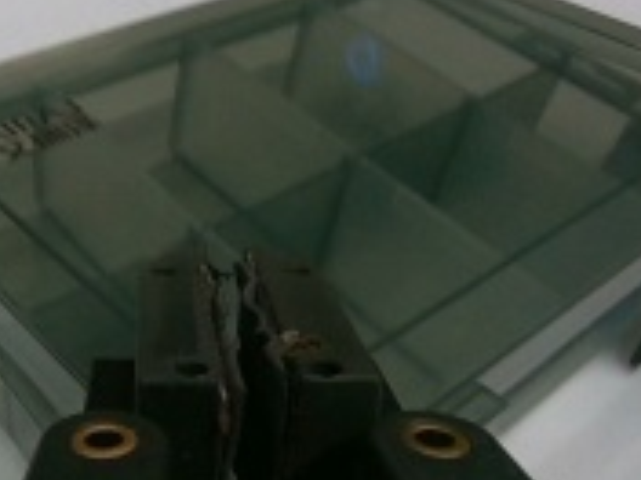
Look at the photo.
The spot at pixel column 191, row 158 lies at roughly 234 mm from the camera.
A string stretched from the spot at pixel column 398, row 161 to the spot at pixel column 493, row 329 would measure 51 mm.
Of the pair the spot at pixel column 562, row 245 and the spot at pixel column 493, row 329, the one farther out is the spot at pixel column 562, row 245.
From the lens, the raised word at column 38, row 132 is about 195 mm away.
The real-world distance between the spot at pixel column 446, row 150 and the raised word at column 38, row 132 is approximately 110 mm.
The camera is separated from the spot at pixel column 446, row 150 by 229 mm.
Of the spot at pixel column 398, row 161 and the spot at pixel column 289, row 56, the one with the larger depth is the spot at pixel column 289, row 56.
